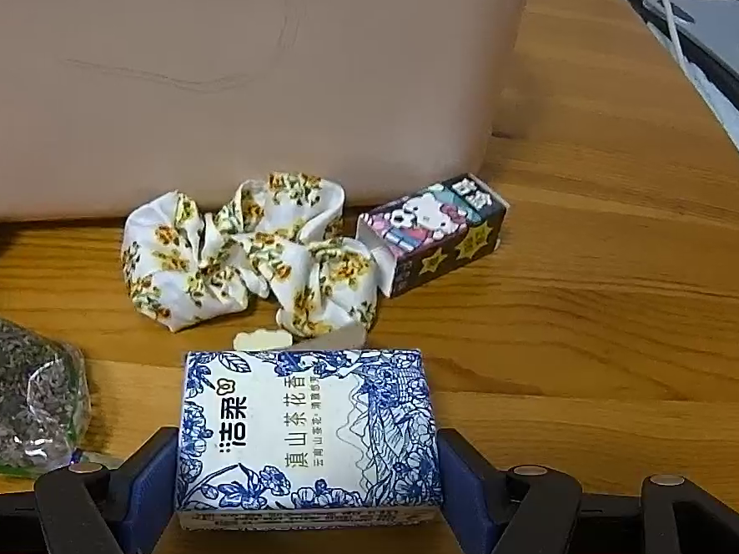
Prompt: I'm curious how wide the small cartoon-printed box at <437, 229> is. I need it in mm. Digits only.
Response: 30

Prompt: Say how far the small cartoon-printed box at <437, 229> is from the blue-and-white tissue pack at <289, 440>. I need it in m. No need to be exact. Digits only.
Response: 0.10

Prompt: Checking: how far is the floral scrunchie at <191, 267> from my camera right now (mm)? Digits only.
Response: 206

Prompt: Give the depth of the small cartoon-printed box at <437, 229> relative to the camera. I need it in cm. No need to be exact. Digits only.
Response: 21

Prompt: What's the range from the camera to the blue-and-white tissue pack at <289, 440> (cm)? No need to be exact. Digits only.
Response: 13

